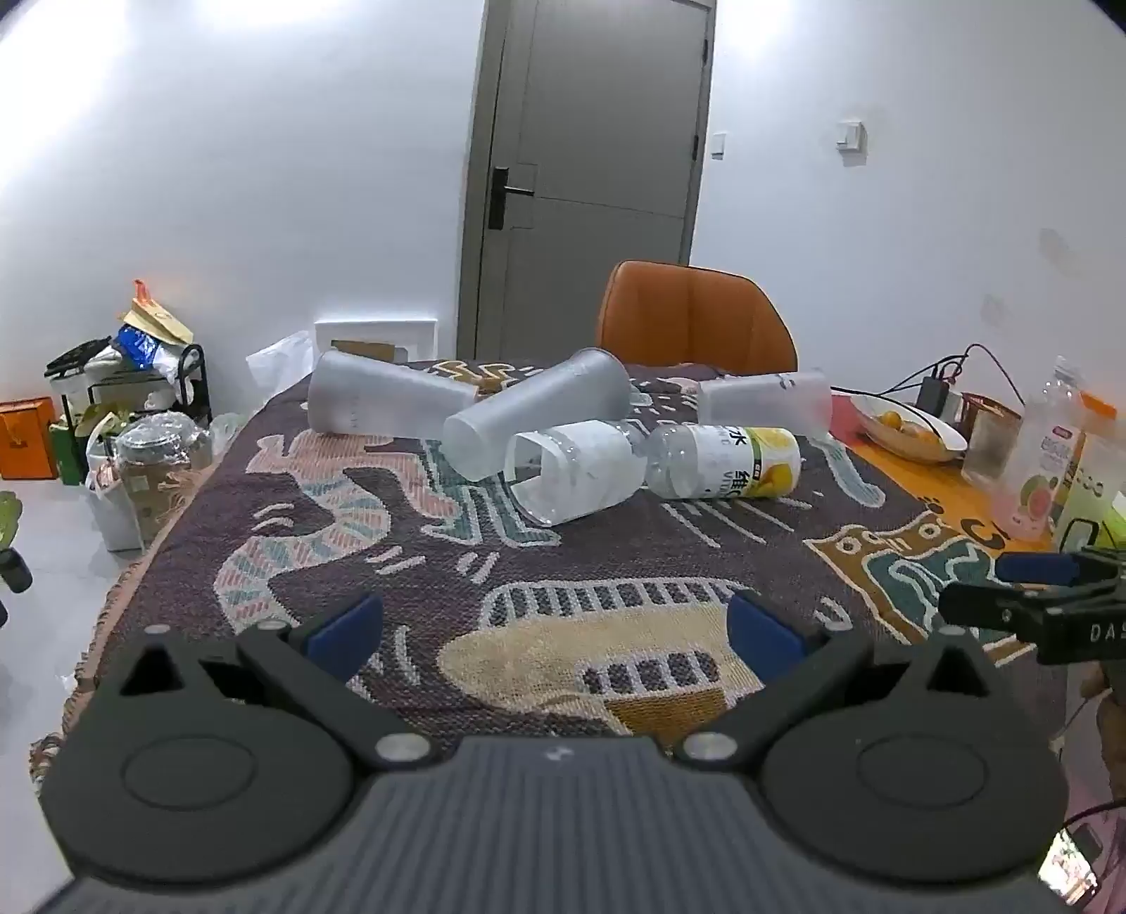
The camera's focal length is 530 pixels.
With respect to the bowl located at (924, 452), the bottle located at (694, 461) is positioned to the left in the frame.
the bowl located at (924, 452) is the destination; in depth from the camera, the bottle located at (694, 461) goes farther
